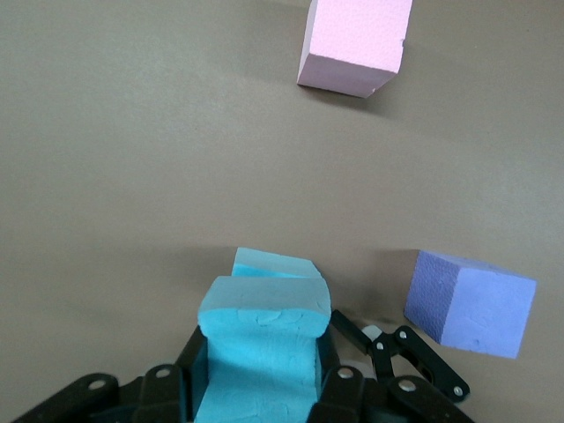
Straight-line distance, the surface at (78, 45) to the surface at (400, 26)?
1: 0.50 m 2: 1.06 m 3: 2.27 m 4: 0.23 m
Answer:
4
Straight-line distance, the surface at (544, 205) to the surface at (454, 391)?
1: 0.31 m 2: 0.21 m
Answer:
2
Straight-line distance, the surface at (439, 362) to the surface at (480, 46)?
1: 0.25 m 2: 0.40 m 3: 0.10 m 4: 0.16 m
Answer:
1
Distance of the surface at (85, 275) from camera < 0.1 m?
1: Yes 2: No
Answer:
2
Would you say the surface at (78, 45) or the surface at (400, 26) is farther from the camera?
1: the surface at (400, 26) 2: the surface at (78, 45)
Answer:
2
Depth estimate for the surface at (454, 391), please.
1: 0.10 m 2: 0.19 m 3: 0.35 m 4: 0.05 m
Answer:
2
Check whether the surface at (439, 362) lies at a greater depth than the surface at (480, 46).
1: Yes 2: No
Answer:
2
